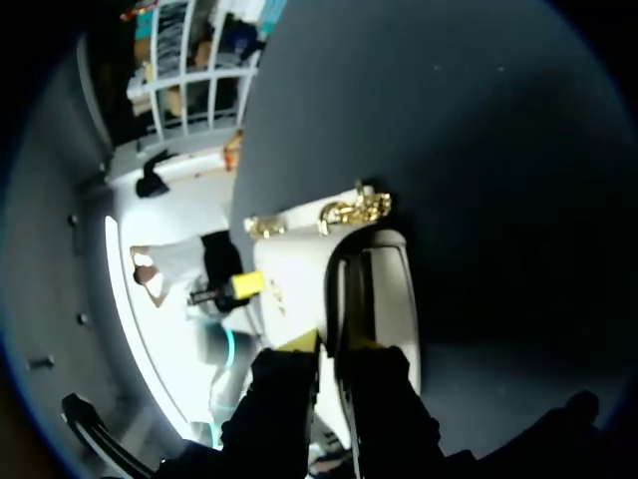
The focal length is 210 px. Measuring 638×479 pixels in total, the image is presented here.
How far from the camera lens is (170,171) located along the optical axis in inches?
93.25

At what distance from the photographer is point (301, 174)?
18.8 cm

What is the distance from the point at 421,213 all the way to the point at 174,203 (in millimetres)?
3207

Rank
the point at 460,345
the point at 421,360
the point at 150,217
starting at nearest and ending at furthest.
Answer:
1. the point at 460,345
2. the point at 421,360
3. the point at 150,217

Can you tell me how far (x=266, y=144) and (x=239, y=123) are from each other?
359.9 centimetres

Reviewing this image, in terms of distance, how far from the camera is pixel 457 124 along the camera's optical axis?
0.07 meters

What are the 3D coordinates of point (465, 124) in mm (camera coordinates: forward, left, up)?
(62, -55, 50)

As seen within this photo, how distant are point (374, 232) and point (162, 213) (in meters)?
3.19

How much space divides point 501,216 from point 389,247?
0.06m

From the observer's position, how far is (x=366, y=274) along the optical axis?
0.11m

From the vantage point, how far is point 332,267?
104mm

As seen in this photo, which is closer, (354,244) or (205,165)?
(354,244)

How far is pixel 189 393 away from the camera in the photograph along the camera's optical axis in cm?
147.4

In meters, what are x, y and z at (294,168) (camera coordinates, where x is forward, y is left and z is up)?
(0.198, 0.035, 0.080)

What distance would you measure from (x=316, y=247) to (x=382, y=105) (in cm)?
8.7

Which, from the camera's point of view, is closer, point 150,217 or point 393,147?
point 393,147

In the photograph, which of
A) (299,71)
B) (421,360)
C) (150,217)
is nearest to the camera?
(421,360)

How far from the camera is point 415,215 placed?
0.10 metres

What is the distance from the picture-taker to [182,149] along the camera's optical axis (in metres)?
2.51

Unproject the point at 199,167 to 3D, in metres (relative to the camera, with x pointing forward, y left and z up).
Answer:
(2.679, 2.017, 1.268)

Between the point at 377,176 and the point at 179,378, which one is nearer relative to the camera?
the point at 377,176

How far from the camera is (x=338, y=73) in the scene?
0.11 m
